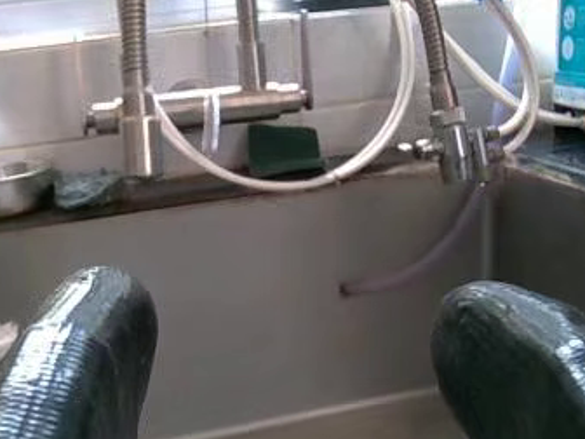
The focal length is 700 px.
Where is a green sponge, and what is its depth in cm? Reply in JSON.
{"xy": [281, 150], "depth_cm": 61.2}
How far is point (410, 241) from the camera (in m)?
0.615
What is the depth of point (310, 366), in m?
0.631
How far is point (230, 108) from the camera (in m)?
0.563
